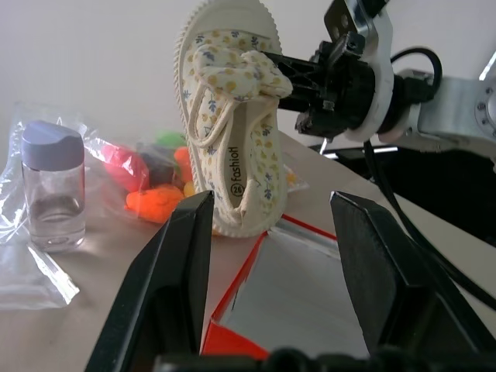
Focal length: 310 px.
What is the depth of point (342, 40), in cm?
21.5
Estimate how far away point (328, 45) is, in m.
0.229
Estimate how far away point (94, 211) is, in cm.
35.6
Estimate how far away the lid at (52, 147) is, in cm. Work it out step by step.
Actual size ≈ 4.3 cm
Opposite edges: (50, 170), (55, 125)
Size in pixels = √((55 − 50)² + (170 − 125)²) = 45 px
Distance = focal length × actual size / size in pixels = 310 × 4.3 / 45 = 29.6 cm
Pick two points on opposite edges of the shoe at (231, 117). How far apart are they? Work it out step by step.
Actual size ≈ 7.1 cm
Opposite edges: (185, 127), (276, 109)
Size in pixels = √((276 − 185)² + (127 − 109)²) = 93 px
